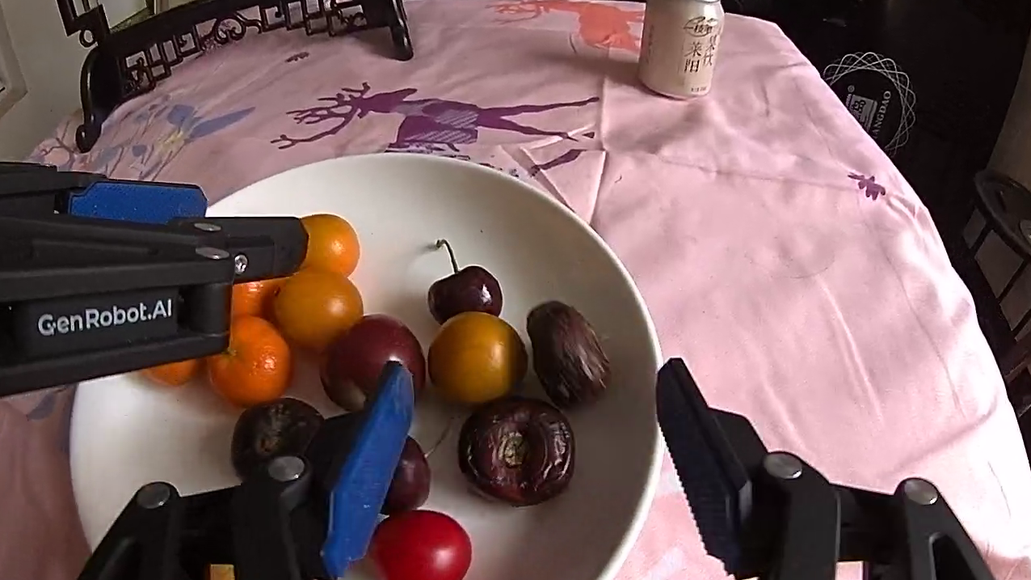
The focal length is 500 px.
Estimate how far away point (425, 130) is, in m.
0.332
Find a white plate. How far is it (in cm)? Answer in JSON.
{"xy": [546, 560], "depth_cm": 13.5}
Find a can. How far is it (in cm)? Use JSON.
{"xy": [686, 12], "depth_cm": 33.4}
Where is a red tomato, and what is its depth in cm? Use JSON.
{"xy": [421, 552], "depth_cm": 12.2}
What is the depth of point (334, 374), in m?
0.163
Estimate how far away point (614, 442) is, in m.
0.159
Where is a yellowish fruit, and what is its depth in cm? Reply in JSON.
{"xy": [474, 356], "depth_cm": 16.7}
